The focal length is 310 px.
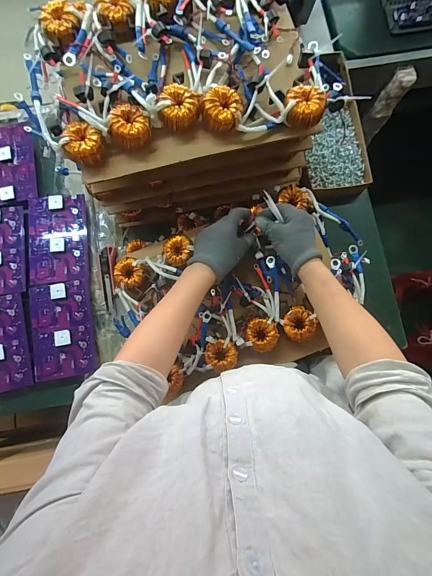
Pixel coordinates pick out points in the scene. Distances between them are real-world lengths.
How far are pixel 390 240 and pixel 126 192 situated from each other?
5.262 feet

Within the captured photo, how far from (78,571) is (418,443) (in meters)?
0.293

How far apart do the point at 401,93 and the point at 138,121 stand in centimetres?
75.0

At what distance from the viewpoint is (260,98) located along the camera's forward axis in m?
0.497

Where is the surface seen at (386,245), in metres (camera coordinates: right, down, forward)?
(0.947, -0.239, 1.719)

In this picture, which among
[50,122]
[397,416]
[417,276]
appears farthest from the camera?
[417,276]

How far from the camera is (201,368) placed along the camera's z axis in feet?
1.822

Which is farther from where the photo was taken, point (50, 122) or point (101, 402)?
point (50, 122)

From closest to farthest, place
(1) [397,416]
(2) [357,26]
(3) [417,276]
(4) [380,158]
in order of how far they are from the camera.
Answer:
(1) [397,416] → (2) [357,26] → (3) [417,276] → (4) [380,158]

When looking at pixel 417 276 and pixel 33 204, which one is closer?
pixel 33 204

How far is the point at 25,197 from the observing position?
70.5cm

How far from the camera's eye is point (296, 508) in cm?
23.1

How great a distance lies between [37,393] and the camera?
692mm

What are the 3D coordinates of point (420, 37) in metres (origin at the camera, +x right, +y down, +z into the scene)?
(0.518, -0.634, 0.782)

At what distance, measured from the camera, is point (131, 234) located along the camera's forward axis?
72.3 cm

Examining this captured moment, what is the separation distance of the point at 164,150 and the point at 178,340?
0.301 m

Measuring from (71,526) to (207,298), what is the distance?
0.389 metres

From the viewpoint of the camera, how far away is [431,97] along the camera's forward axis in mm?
1361

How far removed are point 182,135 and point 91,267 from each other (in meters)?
0.368

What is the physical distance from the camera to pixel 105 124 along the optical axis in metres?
0.464

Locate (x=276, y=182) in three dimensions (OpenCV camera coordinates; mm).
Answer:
(126, -217, 637)

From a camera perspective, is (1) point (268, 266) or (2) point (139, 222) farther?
(2) point (139, 222)

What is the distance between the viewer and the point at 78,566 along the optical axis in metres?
0.203
